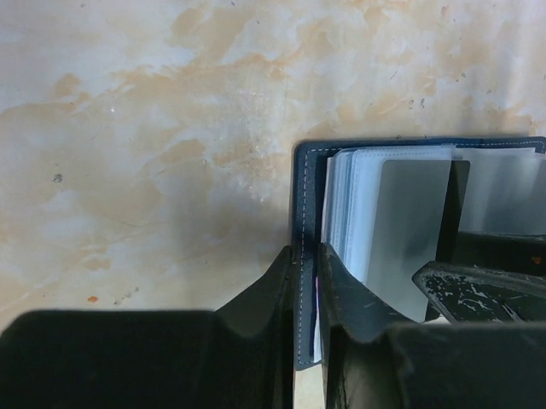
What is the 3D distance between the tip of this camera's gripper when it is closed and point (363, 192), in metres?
0.04

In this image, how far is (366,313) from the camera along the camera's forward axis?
0.252ft

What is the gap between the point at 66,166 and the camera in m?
0.11

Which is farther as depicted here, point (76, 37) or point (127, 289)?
point (127, 289)

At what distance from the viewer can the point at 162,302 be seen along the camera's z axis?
0.14m

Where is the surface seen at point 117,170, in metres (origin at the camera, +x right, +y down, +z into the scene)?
(-0.047, -0.010, 0.117)

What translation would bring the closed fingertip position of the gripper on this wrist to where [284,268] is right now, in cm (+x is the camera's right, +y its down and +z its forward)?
(-1.0, 0.0, -3.6)

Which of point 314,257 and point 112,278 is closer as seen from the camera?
point 112,278

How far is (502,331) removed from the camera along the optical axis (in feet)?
0.10

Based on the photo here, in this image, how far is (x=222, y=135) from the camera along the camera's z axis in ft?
0.42

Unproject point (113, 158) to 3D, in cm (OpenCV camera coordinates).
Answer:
(-4.8, -1.4, 11.5)

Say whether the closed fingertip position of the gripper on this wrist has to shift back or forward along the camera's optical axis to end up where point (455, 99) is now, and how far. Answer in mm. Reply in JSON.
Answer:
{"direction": "forward", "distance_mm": 19}

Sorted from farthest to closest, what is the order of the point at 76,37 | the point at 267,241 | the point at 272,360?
1. the point at 267,241
2. the point at 76,37
3. the point at 272,360

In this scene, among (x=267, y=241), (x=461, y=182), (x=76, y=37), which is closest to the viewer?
(x=76, y=37)

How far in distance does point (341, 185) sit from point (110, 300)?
94 millimetres

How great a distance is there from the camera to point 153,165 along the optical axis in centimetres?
12.1

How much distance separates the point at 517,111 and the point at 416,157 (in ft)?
0.26

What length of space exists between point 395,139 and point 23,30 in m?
0.13

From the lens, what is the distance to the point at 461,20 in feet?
0.51

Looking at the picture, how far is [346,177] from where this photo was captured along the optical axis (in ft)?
0.49

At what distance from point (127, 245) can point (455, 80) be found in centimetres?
15.6

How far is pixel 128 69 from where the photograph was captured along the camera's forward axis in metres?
0.11

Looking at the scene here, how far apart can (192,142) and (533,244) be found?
0.15 metres

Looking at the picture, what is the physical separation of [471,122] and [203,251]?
0.474 feet

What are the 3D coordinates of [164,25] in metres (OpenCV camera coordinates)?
(-0.031, -0.052, 0.110)

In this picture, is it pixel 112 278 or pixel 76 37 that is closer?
pixel 76 37

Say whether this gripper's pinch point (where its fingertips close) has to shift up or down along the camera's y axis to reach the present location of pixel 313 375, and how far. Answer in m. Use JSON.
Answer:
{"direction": "down", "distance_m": 0.066}
